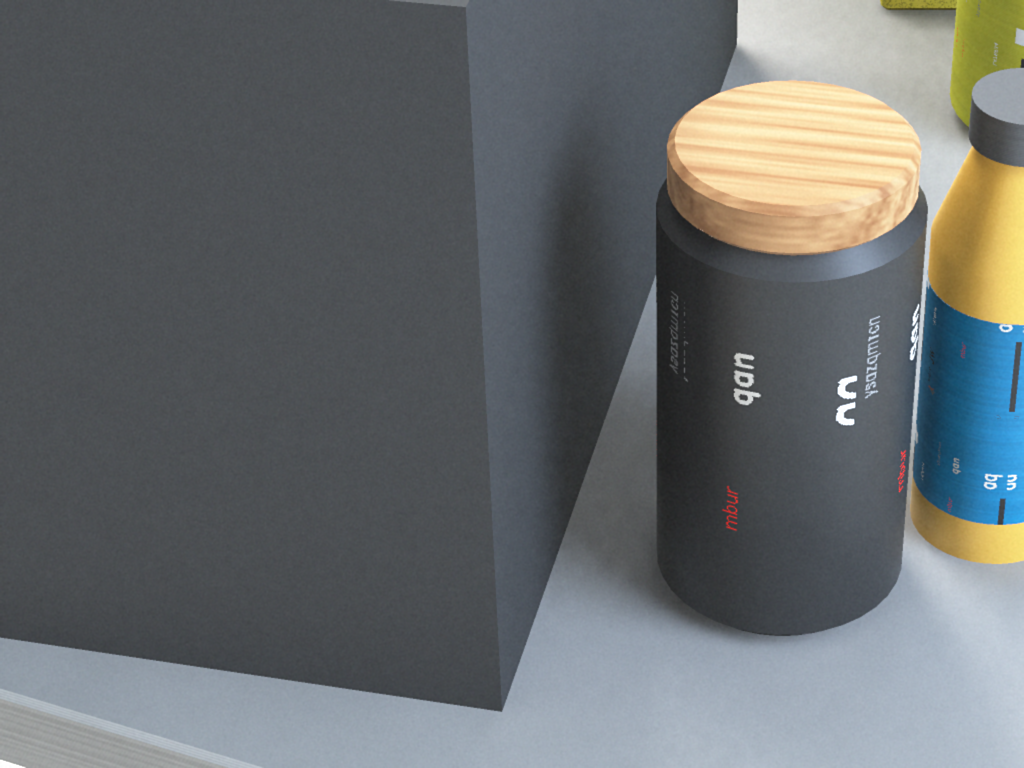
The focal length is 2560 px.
- depth to the jar at (786, 354) (mm): 664
- the jar at (786, 354) width across (mm): 70
- approx. length of the jar at (786, 354) (mm): 156
